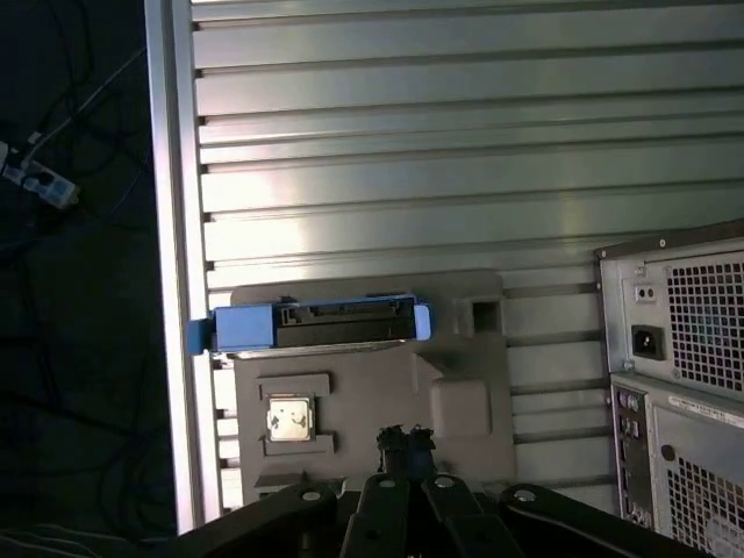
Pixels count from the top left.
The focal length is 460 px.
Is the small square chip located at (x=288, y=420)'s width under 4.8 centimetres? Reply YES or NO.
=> YES.
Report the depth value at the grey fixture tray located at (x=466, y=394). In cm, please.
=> 22.9 centimetres.
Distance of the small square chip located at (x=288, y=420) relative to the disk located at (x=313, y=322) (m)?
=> 0.160 metres.
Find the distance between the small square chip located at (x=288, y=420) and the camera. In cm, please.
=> 34.9 centimetres.
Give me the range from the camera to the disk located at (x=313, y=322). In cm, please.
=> 21.8 centimetres.
